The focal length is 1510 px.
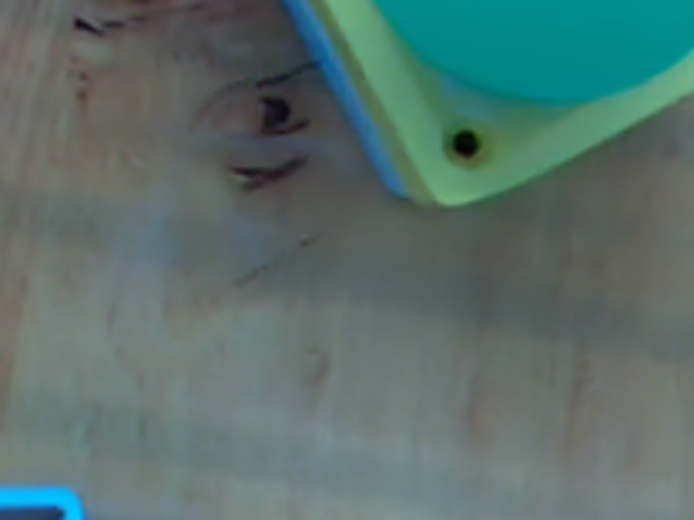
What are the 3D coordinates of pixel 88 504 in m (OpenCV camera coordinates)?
(-0.052, 0.049, 0.303)

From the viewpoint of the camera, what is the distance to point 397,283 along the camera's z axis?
306mm

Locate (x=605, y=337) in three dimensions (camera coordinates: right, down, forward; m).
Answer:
(0.053, 0.016, 0.311)

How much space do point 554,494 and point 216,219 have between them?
3.55 inches

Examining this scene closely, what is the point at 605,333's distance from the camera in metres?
0.311

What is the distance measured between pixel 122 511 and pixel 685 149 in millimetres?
136

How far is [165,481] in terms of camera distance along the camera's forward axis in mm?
304

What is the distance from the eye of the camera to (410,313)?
30.7 centimetres

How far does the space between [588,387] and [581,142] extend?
3.33 inches

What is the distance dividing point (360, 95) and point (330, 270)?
56 mm

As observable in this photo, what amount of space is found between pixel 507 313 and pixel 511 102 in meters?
0.079

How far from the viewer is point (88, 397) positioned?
0.301 metres

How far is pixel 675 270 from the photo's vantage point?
311 mm

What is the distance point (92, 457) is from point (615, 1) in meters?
0.145

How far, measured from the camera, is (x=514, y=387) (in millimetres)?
310

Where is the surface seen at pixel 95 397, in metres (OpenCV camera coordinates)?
(-0.050, 0.028, 0.301)

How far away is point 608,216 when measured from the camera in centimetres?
30.9

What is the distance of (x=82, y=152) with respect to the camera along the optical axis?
0.976ft
